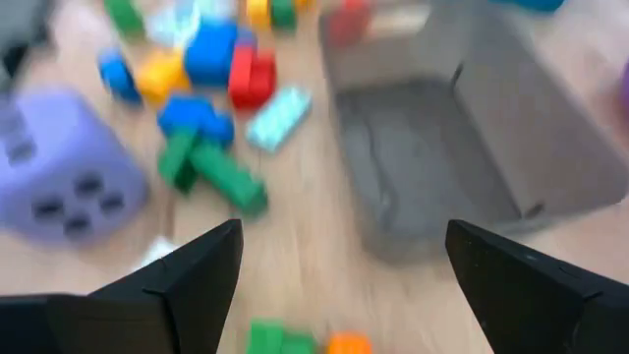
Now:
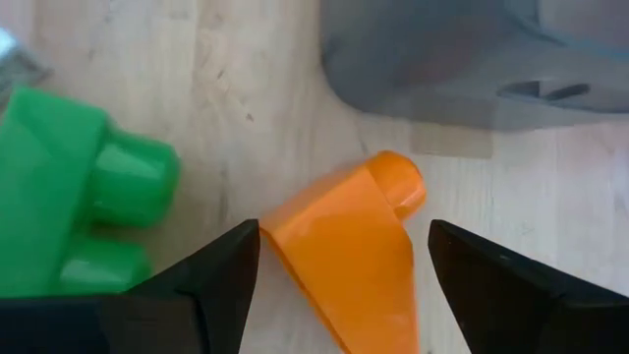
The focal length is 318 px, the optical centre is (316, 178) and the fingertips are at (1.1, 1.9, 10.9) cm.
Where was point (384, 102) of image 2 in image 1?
[409, 249]
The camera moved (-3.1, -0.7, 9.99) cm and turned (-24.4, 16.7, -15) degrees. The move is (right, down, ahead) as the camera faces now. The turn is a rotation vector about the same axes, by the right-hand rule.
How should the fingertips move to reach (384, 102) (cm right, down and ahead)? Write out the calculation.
Same point in image 1: (409, 249)
Lens distortion: small
Corrected for the turn = (409, 249) rotated by (24.4, -16.7, 15) degrees = (310, 121)
Shift in x = 310 - 384 = -74 px
Pixels from centre = 310 - 316 = -6 px
Depth = (focal length * move right - pixels from centre * move ahead) / shift = (318 * (-3.1) - (-6) * 9.99) / (-74) = (-985.8 - (-59.94)) / (-74) = -925.86 / (-74) = 12.5 cm
Right of the camera = (x - centre x) * depth / focal length = (384 - 316) * 12.5 / 318 = 2.7 cm
Down from the camera = (y - centre y) * depth / focal length = (102 - 178) * 12.5 / 318 = -3.0 cm
Offset = (right, down, depth) - fingertips = (2.7, -3.0, 12.5) - (1.1, 1.9, 10.9) = (1.6, -4.9, 1.6) cm
If I closed now, would that point be between the fingertips? no
